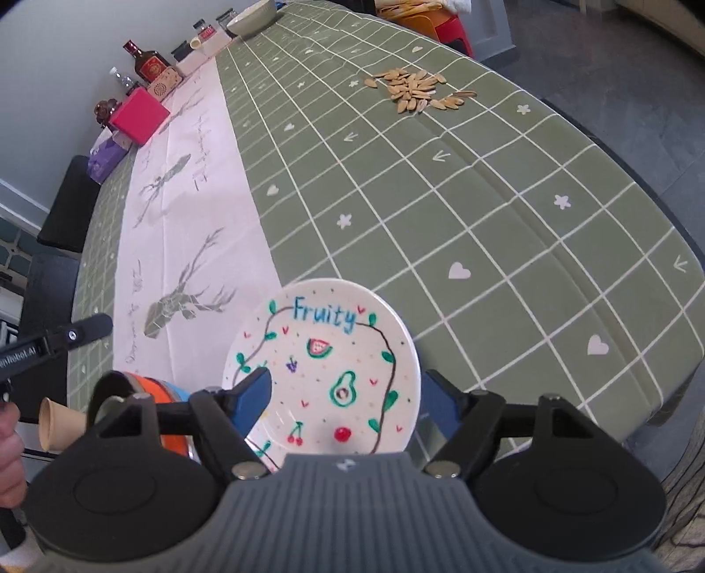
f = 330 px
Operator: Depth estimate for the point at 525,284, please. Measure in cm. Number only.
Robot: 19.2
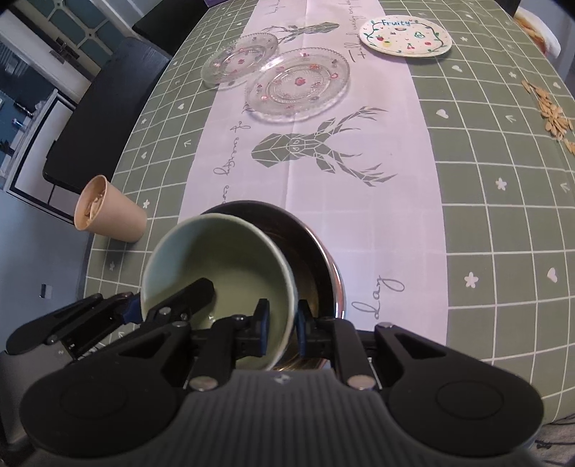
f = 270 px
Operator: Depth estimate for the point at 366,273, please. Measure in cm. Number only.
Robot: 22.7
